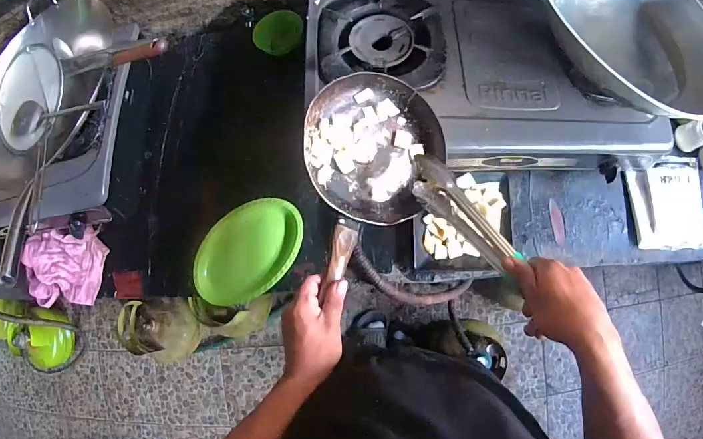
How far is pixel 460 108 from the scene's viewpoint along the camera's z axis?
650 millimetres

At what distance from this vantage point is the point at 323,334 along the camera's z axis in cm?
47.6

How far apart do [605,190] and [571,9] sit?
1.345 feet

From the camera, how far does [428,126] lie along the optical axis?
24.06 inches

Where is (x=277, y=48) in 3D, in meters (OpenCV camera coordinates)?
(-0.176, -0.386, 0.860)

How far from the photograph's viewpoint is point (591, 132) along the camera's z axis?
0.65 m

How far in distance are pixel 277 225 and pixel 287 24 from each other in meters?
0.47

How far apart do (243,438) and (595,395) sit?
38.3 centimetres

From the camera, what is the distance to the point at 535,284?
0.40 m

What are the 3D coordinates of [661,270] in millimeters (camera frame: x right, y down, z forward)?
(1282, 189, 1333)

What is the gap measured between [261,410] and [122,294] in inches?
21.75

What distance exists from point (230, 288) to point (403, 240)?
1.142 feet

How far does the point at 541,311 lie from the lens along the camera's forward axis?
0.38m

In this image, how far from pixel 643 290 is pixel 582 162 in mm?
1074

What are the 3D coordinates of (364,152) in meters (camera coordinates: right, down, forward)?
(0.018, -0.099, 0.600)

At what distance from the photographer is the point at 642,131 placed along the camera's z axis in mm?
644

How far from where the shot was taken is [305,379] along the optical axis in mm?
451

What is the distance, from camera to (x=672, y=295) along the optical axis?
1.33 m
